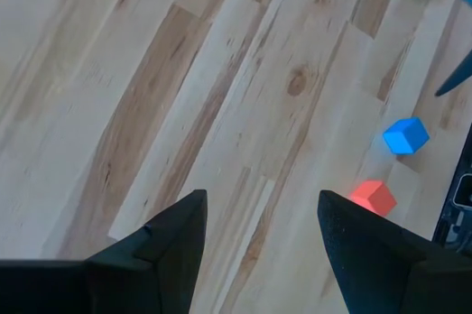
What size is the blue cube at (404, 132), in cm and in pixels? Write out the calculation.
Physical size ≈ 3.9 cm
Endpoints: (398, 122), (415, 151)
Size in the image = √((415 - 398)² + (151 - 122)²) = 34 px
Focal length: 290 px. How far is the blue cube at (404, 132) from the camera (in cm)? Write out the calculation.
Distance = focal length × physical size / size in the image = 290 × 3.9 / 34 = 33.3 cm
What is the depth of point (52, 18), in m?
0.257
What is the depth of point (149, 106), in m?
0.278
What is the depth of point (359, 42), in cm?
34.4
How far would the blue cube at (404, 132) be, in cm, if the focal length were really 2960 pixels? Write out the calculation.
Distance = focal length × physical size / size in the image = 2960 × 3.9 / 34 = 339.5 cm
